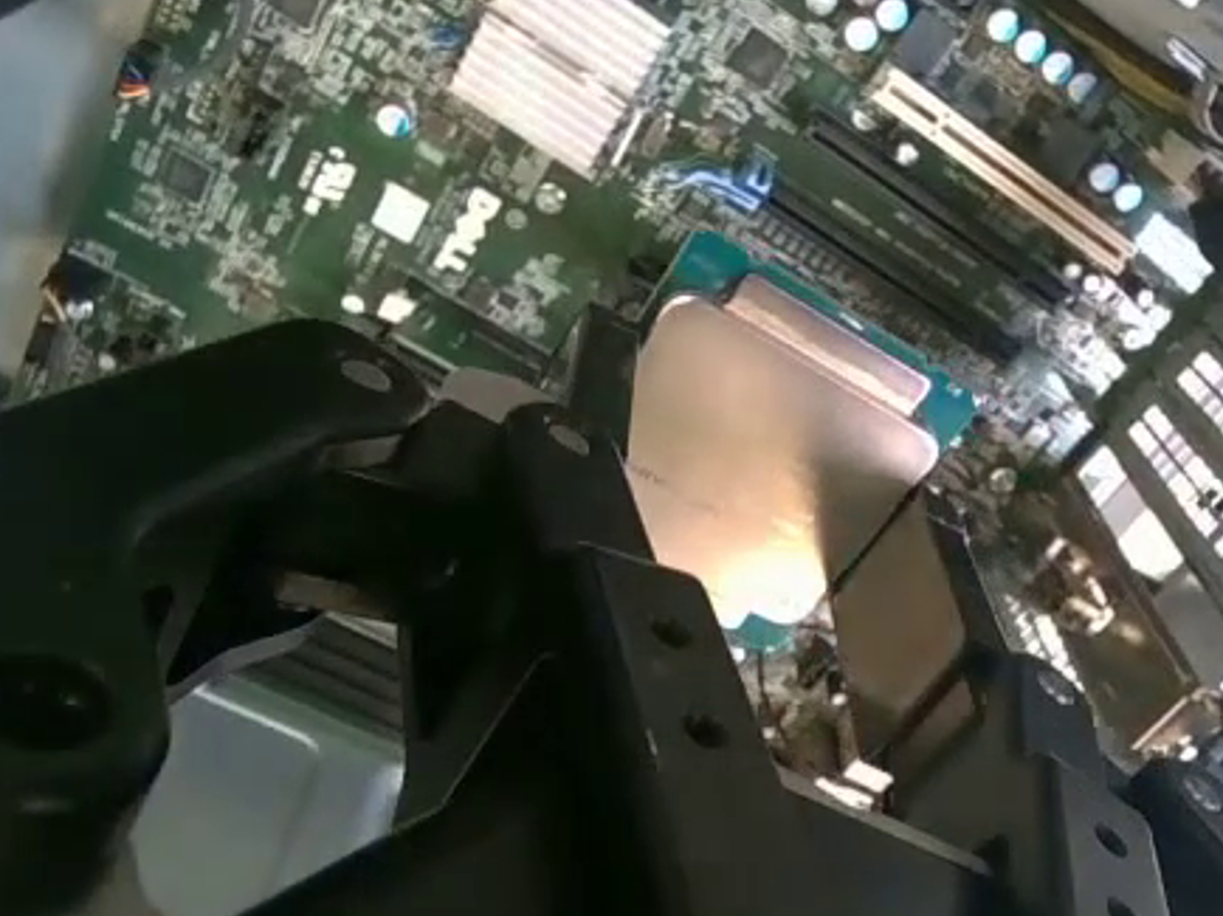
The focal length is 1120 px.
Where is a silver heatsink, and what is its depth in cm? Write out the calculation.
Position in the image: (559, 63)
Opposite edges: (484, 14), (633, 96)
Size in pixels = √((633 − 484)² + (96 − 14)²) = 170 px
True size ≈ 4.1 cm
Distance = focal length × true size ÷ size in pixels = 1120 × 4.1 ÷ 170 = 27.0 cm
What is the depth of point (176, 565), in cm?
8.3
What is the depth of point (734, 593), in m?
0.153
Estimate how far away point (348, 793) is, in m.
0.390
